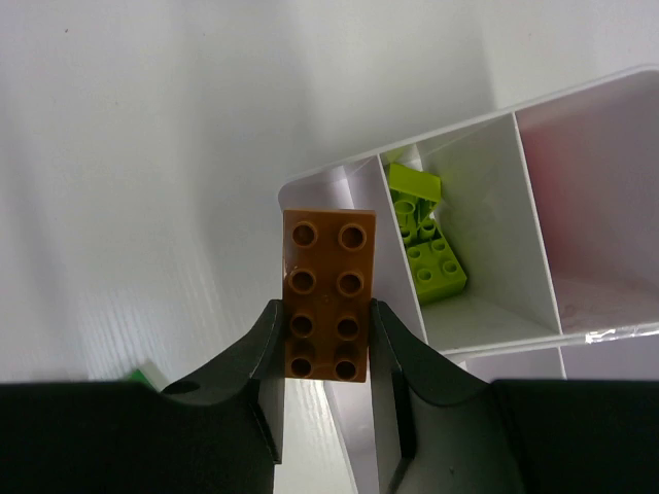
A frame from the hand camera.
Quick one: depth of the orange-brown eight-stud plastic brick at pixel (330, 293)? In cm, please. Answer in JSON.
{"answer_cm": 13.4}

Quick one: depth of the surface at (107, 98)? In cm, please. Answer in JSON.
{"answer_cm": 23.8}

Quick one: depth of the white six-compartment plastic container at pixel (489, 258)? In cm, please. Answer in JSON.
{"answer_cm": 20.8}

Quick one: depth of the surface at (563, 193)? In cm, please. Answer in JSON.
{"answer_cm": 21.1}

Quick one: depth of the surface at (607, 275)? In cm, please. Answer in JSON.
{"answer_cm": 19.2}

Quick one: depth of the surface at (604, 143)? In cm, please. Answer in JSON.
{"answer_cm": 17.4}

